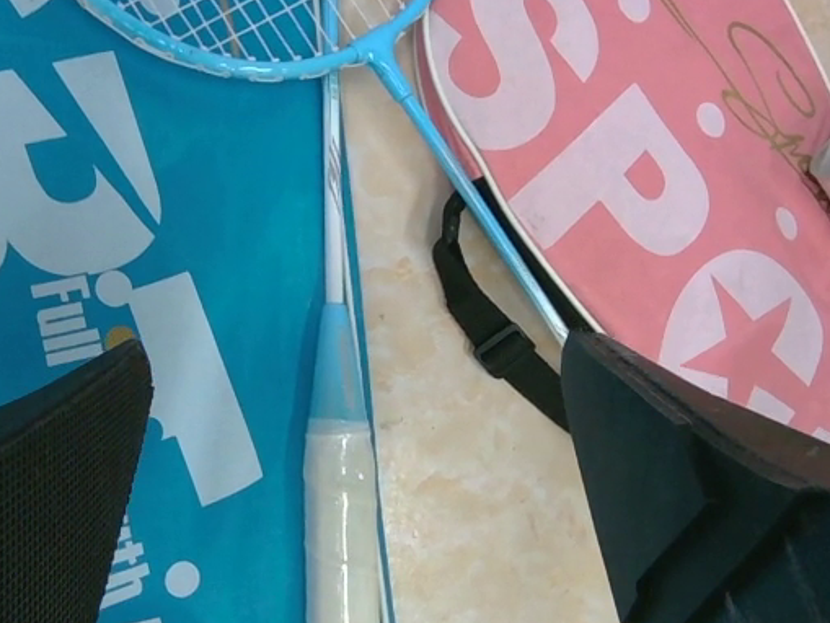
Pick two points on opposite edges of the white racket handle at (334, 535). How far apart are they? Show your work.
Real size ≈ 2.7 cm
Endpoints: (305, 536), (377, 535)
Size in the image = sqrt((377 - 305)^2 + (536 - 535)^2) = 72 px
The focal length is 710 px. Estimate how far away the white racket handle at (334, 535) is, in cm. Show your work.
Distance = focal length * real size / size in the image = 710 * 2.7 / 72 = 26.6 cm
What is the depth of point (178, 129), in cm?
27.7
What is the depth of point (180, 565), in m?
0.25
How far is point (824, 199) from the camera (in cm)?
37.5
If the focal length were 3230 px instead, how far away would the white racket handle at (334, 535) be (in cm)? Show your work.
Distance = focal length * real size / size in the image = 3230 * 2.7 / 72 = 121.1 cm
